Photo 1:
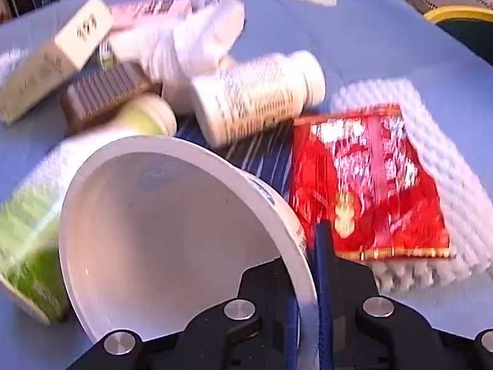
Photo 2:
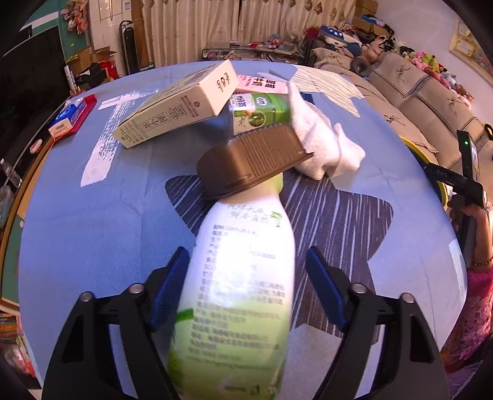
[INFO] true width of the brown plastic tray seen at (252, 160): 2.9 cm
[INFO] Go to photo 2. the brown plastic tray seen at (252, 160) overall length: 6.8 cm
